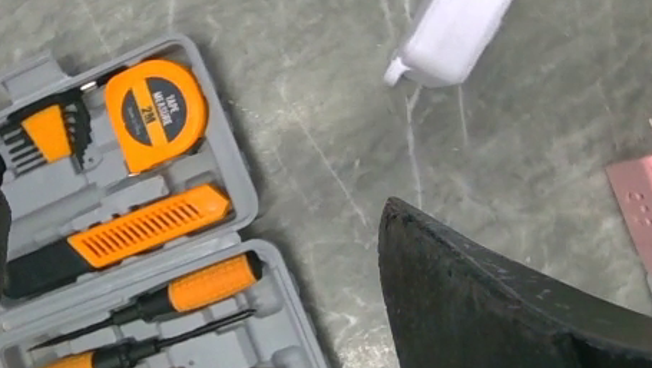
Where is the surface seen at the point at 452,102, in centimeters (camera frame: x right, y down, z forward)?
(7.0, -4.7, 36.7)

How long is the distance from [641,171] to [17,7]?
0.369 m

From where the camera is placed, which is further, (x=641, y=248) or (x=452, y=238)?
(x=641, y=248)

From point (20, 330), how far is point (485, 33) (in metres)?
0.319

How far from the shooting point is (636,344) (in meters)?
0.071

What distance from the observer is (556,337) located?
0.077 m

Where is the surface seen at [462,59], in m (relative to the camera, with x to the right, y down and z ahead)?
(0.060, -0.056, 0.287)

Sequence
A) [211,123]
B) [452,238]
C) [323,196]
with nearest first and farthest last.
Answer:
1. [452,238]
2. [211,123]
3. [323,196]

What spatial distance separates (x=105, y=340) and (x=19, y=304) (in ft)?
0.204

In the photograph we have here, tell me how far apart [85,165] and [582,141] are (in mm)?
289

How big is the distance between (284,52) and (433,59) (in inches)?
4.37

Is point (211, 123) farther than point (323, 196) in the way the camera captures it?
No

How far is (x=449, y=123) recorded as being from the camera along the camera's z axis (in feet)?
1.210

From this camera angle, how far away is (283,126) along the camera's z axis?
1.225 feet

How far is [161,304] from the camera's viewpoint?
1.206ft

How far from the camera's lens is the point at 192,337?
371 mm

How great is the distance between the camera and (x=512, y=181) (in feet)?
1.215

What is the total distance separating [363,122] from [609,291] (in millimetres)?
162

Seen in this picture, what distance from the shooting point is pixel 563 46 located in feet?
1.186

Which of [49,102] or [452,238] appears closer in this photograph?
[452,238]

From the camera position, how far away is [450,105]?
36.8cm

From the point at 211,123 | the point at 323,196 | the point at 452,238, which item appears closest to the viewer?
the point at 452,238

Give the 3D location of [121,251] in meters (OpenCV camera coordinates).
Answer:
(-0.123, 0.041, 0.361)
